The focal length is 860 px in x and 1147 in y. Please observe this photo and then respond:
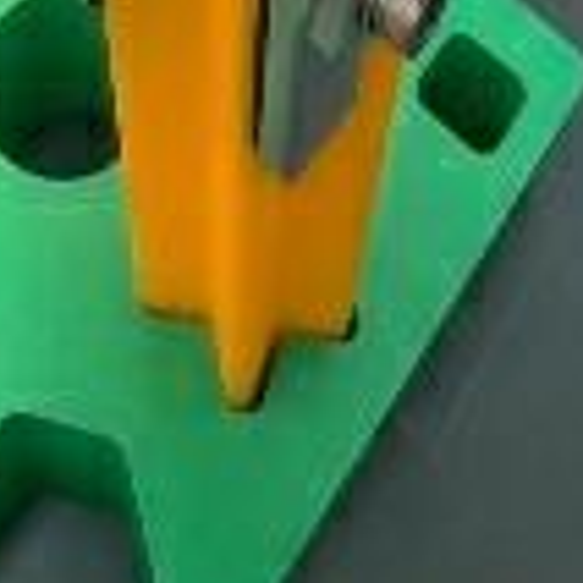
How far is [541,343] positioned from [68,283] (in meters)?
0.156

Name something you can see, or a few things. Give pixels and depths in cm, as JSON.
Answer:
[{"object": "hexagon", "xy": [41, 558], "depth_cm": 24.4}]

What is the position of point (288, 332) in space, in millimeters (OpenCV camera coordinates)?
(-1, 8, 219)

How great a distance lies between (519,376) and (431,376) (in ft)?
0.093

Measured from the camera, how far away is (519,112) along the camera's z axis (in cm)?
26.3

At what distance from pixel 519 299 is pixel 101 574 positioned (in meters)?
0.150

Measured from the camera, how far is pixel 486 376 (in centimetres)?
28.5

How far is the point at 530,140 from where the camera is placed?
259mm

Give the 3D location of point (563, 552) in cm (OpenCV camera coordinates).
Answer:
(7.8, 5.7, 27.0)

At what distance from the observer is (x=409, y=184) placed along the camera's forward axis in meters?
0.248

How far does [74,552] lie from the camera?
0.247 m

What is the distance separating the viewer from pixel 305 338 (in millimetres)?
226

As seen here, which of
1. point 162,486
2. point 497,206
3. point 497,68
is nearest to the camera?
point 162,486

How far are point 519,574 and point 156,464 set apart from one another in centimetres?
11.7

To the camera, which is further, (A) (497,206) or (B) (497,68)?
(B) (497,68)

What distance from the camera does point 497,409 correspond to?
28.2cm

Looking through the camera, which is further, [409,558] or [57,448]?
[409,558]

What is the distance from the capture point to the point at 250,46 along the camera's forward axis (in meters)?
0.135
